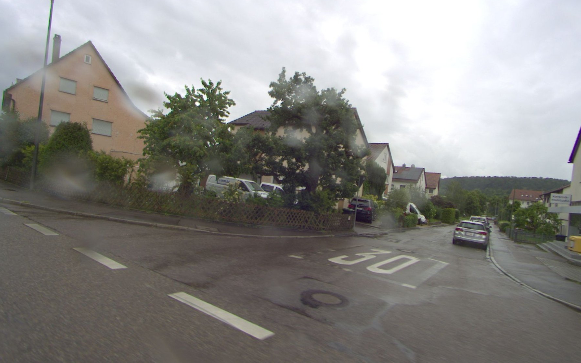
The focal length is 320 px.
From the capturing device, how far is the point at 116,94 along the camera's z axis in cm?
2742

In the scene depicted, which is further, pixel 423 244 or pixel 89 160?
pixel 423 244

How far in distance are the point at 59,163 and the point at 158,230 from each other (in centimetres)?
675

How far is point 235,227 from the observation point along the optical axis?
12218 mm

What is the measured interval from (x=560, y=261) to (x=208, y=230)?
1750 cm

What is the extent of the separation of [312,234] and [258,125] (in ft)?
57.2

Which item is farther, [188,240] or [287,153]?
[287,153]

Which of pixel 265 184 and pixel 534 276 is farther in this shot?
pixel 265 184

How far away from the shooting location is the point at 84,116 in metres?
25.9

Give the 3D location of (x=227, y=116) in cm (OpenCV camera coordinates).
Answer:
(-382, -377, 1940)

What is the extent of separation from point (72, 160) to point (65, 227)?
6774mm

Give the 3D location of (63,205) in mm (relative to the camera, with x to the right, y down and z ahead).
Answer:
(-8051, 812, 11250)

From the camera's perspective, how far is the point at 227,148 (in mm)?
15558

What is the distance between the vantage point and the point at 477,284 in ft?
26.0

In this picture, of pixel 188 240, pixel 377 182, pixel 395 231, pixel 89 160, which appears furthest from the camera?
pixel 377 182

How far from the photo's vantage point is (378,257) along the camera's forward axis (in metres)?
9.84

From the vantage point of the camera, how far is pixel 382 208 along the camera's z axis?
2897cm

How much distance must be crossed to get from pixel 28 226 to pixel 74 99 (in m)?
22.2

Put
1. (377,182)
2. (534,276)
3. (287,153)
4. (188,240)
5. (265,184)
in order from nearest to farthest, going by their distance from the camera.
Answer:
(188,240) → (534,276) → (287,153) → (265,184) → (377,182)

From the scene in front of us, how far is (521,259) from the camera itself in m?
15.1

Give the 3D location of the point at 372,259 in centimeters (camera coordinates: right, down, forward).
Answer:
(237, 219, 927)

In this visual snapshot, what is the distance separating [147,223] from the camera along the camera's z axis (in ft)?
33.4

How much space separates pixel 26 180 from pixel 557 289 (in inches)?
815
